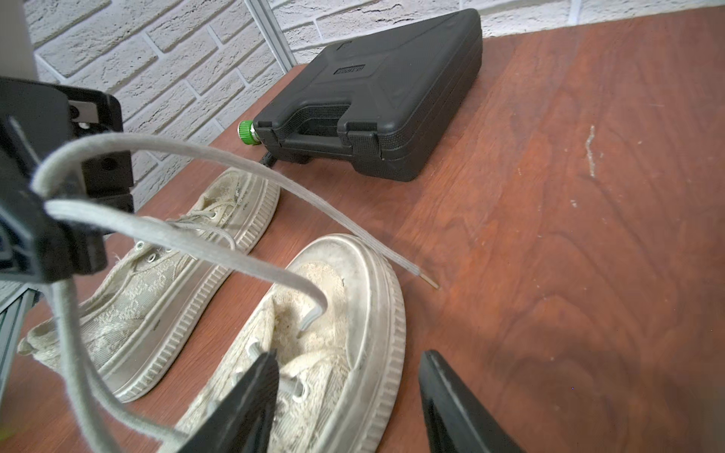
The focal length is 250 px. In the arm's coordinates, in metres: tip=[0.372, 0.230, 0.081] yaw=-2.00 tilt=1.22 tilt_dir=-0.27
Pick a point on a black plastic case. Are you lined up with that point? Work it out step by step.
Black plastic case: at (366, 109)
Where the gripper would land if lowered straight down: (385, 390)
Offset right in the picture ≈ 0.011 m, ignoring height (the point only appears left of the landing spot because of the viewpoint)
Offset up in the picture ≈ 0.192 m
Picture right, in the arm's axes = (cos(yaw), sin(yaw)) = (cos(-2.00), sin(-2.00)) = (-0.416, -0.909)
Picture up, in the arm's axes = (-sin(yaw), cos(yaw)) = (0.909, -0.416)
Move = offset right × picture right + offset up × picture up = 0.011 × (-0.416, -0.909) + 0.192 × (0.909, -0.416) = (0.170, -0.090) m
Target = tip + move = (0.372, 0.230) + (0.170, -0.090) = (0.542, 0.140) m
Length of the move = √(0.170² + (-0.090)²) = 0.192 m
Lined up (within 0.02 m)? 0.192 ≥ 0.02, so no
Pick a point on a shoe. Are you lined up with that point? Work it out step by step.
Shoe: at (341, 365)
Where the gripper would land if lowered straight down: (385, 390)
Offset right in the picture ≈ -0.017 m
Offset up in the picture ≈ 0.008 m
Picture right, in the arm's axes = (cos(yaw), sin(yaw)) = (cos(-2.00), sin(-2.00)) = (-0.416, -0.909)
Picture up, in the arm's axes = (-sin(yaw), cos(yaw)) = (0.909, -0.416)
Move = offset right × picture right + offset up × picture up = -0.017 × (-0.416, -0.909) + 0.008 × (0.909, -0.416) = (0.014, 0.012) m
Target = tip + move = (0.372, 0.230) + (0.014, 0.012) = (0.386, 0.242) m
Length of the move = √(0.014² + 0.012²) = 0.018 m
Lined up (within 0.02 m)? 0.018 < 0.02, so yes
